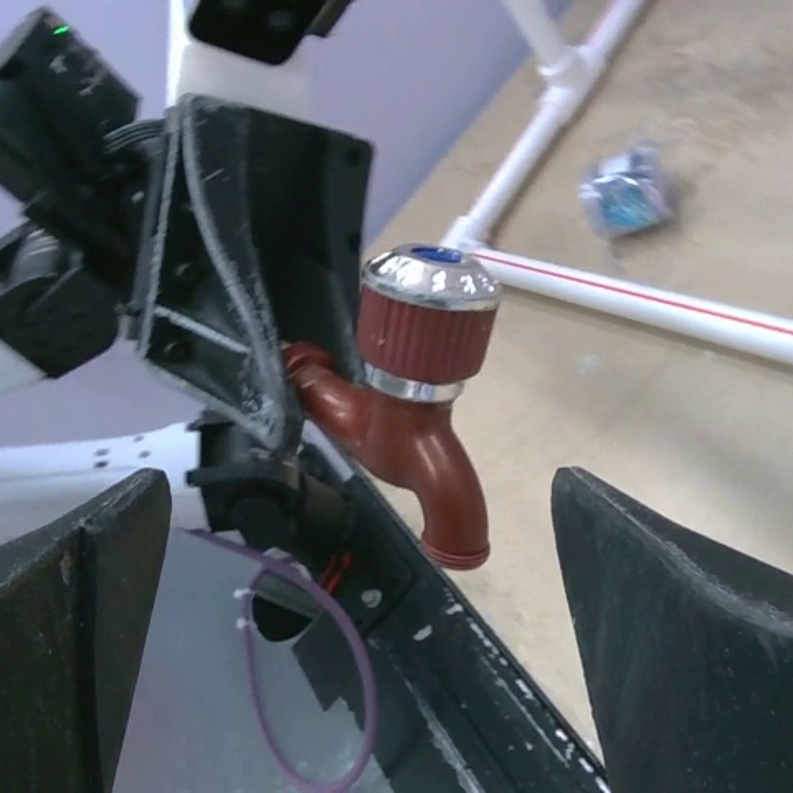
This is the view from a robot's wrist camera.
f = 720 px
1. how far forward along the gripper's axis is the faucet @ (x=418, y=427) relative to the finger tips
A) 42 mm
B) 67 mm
A
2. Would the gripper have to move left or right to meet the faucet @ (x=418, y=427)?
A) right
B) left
A
